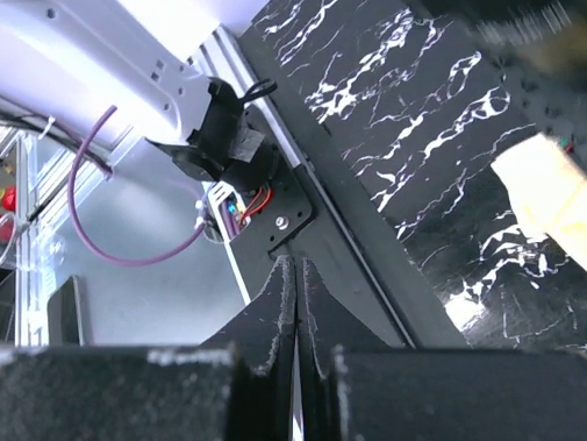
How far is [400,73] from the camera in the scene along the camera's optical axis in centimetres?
45.9

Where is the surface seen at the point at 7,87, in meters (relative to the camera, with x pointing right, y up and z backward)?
(-0.405, 0.188, -0.641)

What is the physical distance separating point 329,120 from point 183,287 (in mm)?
262

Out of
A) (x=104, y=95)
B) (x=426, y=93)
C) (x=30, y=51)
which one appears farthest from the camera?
(x=30, y=51)

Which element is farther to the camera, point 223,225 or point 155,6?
point 155,6

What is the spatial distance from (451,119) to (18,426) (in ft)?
1.388

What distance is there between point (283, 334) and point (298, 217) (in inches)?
15.09

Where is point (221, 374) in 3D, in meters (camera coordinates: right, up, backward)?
(-0.006, -0.012, -0.035)

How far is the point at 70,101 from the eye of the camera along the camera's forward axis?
0.690 meters

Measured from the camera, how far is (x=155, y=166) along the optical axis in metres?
0.681

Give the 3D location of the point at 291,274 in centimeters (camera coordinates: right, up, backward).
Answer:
(-0.1, -1.5, -12.7)

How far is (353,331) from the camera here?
8.7cm

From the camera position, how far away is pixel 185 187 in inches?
24.30

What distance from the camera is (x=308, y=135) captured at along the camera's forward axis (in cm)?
51.3

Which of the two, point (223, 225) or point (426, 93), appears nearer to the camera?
point (426, 93)

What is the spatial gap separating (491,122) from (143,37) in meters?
0.287

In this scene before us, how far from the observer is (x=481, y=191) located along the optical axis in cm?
36.9

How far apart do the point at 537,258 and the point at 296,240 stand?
225mm

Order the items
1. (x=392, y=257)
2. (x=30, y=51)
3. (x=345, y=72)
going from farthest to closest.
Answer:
(x=30, y=51)
(x=345, y=72)
(x=392, y=257)

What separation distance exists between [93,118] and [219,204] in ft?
1.029

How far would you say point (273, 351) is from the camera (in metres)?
0.076

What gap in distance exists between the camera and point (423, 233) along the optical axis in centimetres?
38.8

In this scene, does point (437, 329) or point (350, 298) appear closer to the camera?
point (437, 329)
